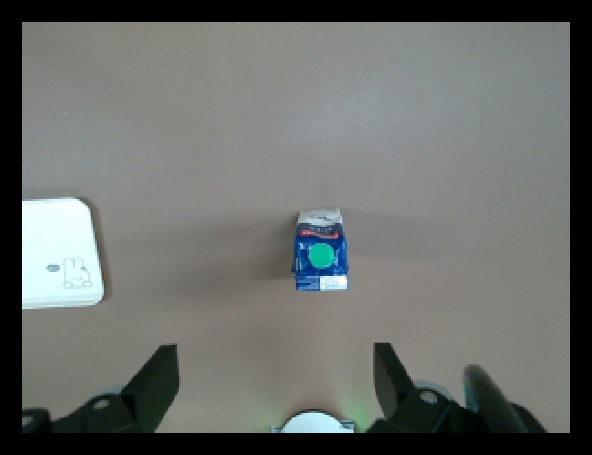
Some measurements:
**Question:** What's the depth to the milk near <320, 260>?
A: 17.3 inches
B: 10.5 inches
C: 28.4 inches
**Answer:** A: 17.3 inches

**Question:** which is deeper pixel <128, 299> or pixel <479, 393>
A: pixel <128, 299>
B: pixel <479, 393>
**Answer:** A: pixel <128, 299>

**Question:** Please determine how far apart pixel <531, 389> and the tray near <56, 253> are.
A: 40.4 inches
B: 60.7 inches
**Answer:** A: 40.4 inches

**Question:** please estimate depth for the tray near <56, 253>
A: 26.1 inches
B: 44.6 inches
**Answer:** A: 26.1 inches

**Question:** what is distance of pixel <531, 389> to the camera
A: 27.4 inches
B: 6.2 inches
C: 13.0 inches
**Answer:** A: 27.4 inches

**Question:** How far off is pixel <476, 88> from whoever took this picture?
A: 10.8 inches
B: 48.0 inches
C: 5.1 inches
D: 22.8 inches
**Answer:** D: 22.8 inches

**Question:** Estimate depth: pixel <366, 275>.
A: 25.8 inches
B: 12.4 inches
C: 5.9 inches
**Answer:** A: 25.8 inches

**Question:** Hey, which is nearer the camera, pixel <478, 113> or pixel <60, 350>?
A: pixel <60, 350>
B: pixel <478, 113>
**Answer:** B: pixel <478, 113>

